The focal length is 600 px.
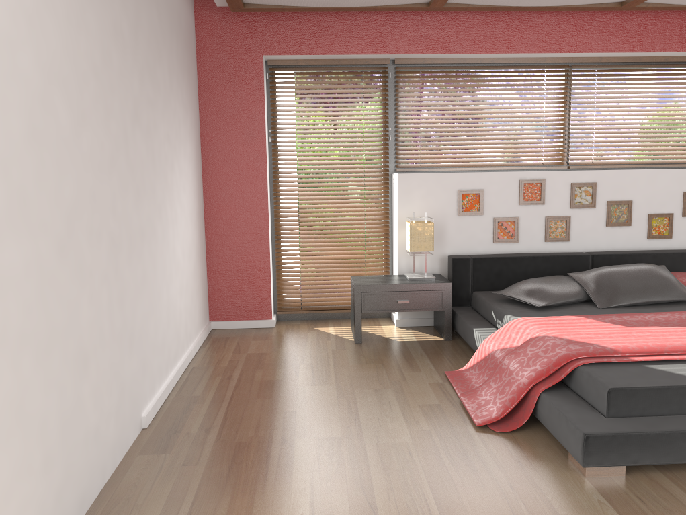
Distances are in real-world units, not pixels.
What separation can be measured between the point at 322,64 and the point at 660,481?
364 centimetres

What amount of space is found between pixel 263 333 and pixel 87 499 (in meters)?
2.47

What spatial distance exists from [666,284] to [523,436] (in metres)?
1.93

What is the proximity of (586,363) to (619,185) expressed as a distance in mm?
2443

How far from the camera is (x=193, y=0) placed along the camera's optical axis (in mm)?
4400

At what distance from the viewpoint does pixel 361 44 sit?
14.8ft

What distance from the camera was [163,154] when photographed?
341cm

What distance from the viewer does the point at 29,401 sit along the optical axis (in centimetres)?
176

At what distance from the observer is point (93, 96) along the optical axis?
2332 millimetres

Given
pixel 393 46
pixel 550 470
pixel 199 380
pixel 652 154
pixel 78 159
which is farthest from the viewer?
pixel 652 154

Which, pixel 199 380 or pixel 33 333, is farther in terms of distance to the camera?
pixel 199 380

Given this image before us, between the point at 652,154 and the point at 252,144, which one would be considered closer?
the point at 252,144

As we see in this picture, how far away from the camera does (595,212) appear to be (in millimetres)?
4686

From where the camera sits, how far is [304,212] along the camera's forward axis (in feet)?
15.9

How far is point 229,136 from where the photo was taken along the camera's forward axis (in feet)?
15.0

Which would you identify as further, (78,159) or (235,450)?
(235,450)

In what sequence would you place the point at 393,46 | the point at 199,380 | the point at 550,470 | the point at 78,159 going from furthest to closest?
the point at 393,46 > the point at 199,380 > the point at 550,470 > the point at 78,159

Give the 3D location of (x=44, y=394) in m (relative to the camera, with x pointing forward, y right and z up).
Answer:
(1.85, -0.93, -0.42)

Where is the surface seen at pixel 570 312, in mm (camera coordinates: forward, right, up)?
(3759, 1437, -350)

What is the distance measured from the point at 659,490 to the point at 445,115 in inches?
129

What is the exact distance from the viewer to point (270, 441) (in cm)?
271

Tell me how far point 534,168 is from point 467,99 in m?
0.79

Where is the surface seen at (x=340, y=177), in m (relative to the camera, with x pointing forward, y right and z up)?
(4.81, -0.02, 0.65)
